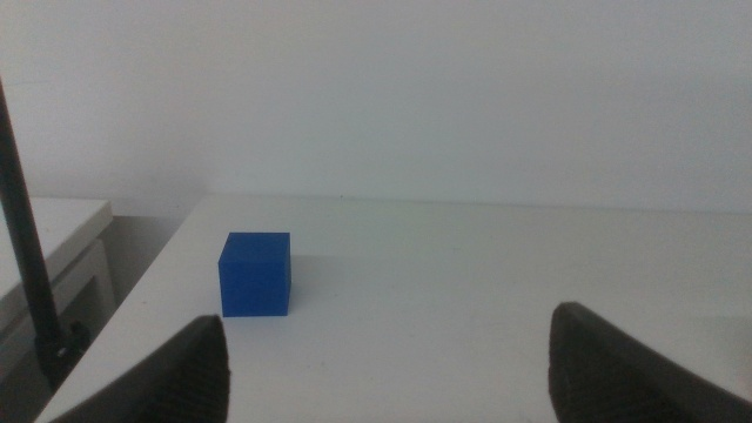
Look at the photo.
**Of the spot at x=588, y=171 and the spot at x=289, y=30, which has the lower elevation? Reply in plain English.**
Of the spot at x=588, y=171 and the spot at x=289, y=30, the spot at x=588, y=171 is lower.

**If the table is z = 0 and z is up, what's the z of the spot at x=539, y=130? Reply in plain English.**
Measured up from the table, the spot at x=539, y=130 is at 99 millimeters.

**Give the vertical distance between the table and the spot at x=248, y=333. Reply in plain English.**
Relative to the table, the height of the spot at x=248, y=333 is 0 millimeters.

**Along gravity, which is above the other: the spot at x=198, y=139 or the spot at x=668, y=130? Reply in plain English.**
Of the spot at x=198, y=139 and the spot at x=668, y=130, the spot at x=668, y=130 is higher.

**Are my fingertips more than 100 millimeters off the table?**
Yes

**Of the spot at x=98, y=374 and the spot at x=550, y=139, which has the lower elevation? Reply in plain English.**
The one that's lower is the spot at x=98, y=374.

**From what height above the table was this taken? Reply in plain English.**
The lens's height over the table is 266 millimeters.

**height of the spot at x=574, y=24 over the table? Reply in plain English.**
The spot at x=574, y=24 is 215 millimeters above the table.

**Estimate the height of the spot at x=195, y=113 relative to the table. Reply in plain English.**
Measured up from the table, the spot at x=195, y=113 is at 110 millimeters.

